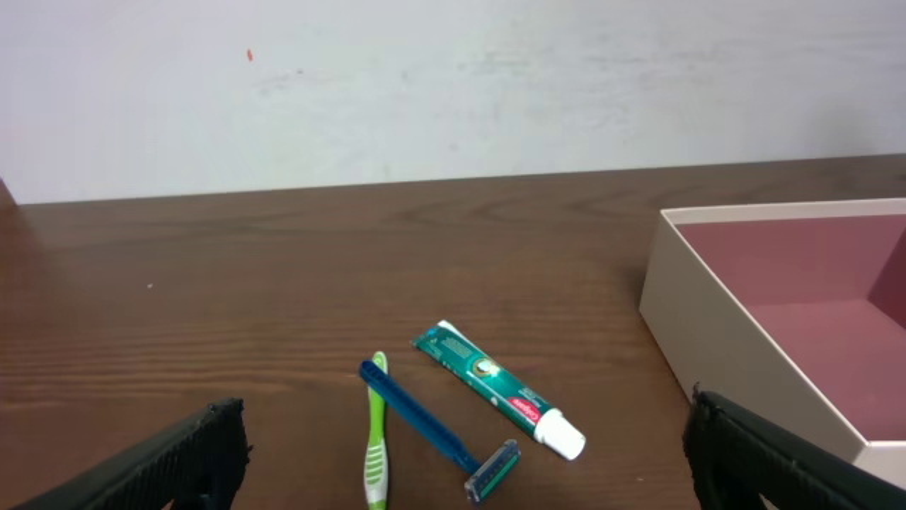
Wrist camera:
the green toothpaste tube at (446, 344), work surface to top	2.0 cm
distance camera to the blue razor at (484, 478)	24.5 cm
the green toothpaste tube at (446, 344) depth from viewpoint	32.9 cm
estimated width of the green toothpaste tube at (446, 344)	2.2 cm
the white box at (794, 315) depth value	36.0 cm
